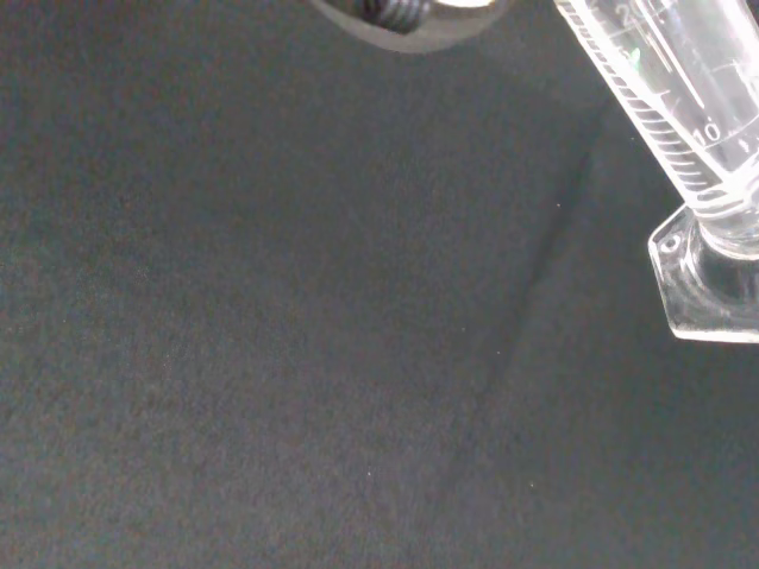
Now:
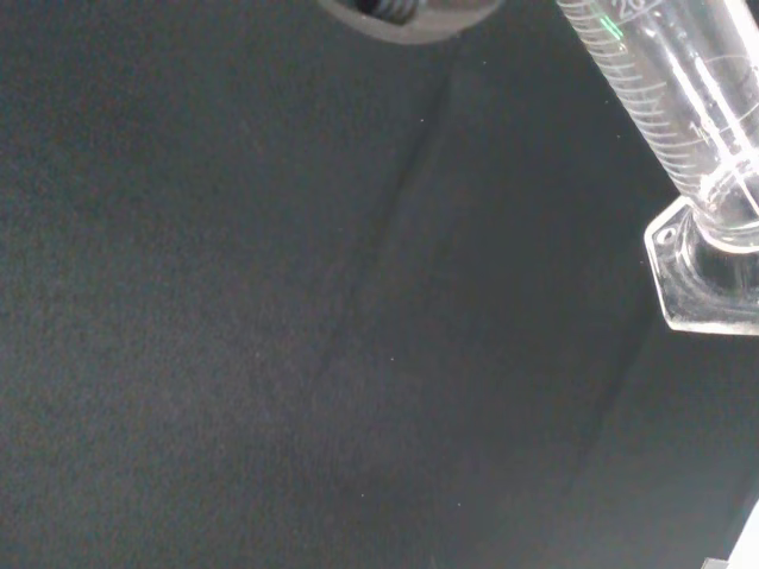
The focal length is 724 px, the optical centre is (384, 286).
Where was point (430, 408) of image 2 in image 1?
[582, 546]
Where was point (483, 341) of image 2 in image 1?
[648, 466]
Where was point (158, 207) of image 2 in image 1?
[259, 305]
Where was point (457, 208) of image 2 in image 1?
[606, 304]
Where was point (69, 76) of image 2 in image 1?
[169, 170]
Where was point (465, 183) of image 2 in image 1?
[615, 275]
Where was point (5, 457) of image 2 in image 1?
out of view
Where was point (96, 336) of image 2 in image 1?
[191, 447]
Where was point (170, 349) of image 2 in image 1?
[271, 464]
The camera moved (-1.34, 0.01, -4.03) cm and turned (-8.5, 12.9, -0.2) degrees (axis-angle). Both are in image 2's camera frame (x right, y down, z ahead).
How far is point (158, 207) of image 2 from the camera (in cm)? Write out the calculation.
Match in image 1: (259, 305)
Lens distortion: small
Without the rotation = (259, 305) rotated by (8.5, -12.9, 0.2) degrees = (79, 193)
Parallax in x = 79 - 158 = -79 px
Pixels from centre = 79 - 384 = -305 px
Depth = (focal length × move right - pixels from centre × move ahead) / parallax = (724 × (-1.34) - (-305) × (-4.03)) / (-79) = (-970.16 - 1229.15) / (-79) = -2199.31 / (-79) = 27.8 cm
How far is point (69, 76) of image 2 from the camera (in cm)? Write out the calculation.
Match in image 1: (169, 170)
Lens distortion: small
Without the rotation = (169, 170) rotated by (8.5, -12.9, 0.2) degrees = (-37, 36)
Parallax in x = -37 - 69 = -106 px
Pixels from centre = -37 - 384 = -421 px
Depth = (focal length × move right - pixels from centre × move ahead) / parallax = (724 × (-1.34) - (-421) × (-4.03)) / (-106) = (-970.16 - 1696.63) / (-106) = -2666.79 / (-106) = 25.2 cm
